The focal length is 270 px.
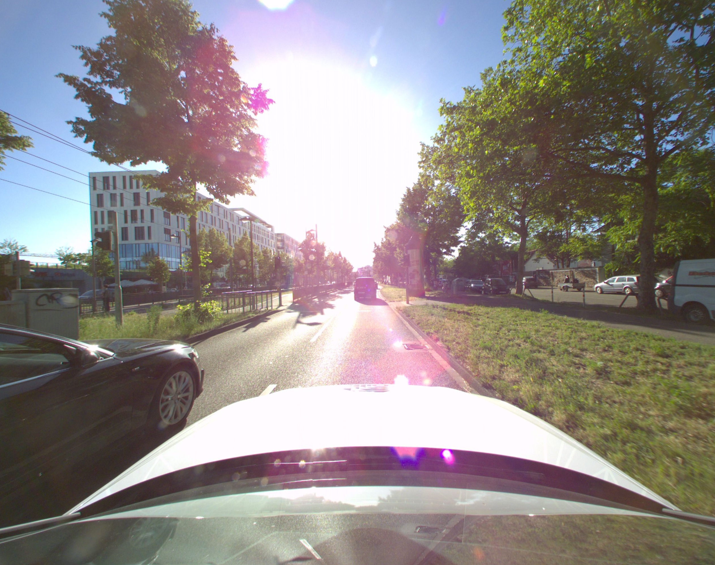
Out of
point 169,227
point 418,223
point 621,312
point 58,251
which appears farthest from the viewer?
point 58,251

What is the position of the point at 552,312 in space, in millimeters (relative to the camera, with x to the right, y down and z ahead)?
(7456, 1127, 10299)

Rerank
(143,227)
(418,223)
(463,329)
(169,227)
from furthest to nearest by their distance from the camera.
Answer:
(169,227), (143,227), (418,223), (463,329)

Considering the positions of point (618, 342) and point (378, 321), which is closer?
point (618, 342)

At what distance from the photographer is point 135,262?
56385 millimetres

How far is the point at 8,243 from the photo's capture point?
55725 millimetres

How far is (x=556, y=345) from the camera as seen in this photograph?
16.7ft

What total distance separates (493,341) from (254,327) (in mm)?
7623

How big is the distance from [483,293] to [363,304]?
12.4 m

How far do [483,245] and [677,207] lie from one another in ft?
119

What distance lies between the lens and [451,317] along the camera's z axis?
957 centimetres

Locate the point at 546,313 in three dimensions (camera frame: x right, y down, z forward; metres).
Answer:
(6.50, 1.04, 9.29)

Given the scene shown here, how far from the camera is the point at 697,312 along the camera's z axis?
7.46 m

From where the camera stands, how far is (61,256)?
219ft

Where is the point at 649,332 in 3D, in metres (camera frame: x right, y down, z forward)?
(6.71, 1.12, 6.15)

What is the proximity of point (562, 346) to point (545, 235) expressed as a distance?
33076 mm

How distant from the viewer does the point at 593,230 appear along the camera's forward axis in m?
30.7

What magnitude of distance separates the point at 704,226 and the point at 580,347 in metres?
22.7

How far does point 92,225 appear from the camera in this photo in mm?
56755

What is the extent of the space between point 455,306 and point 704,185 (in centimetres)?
1949

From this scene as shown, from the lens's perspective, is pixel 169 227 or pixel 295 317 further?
pixel 169 227

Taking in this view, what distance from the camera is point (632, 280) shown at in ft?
65.3
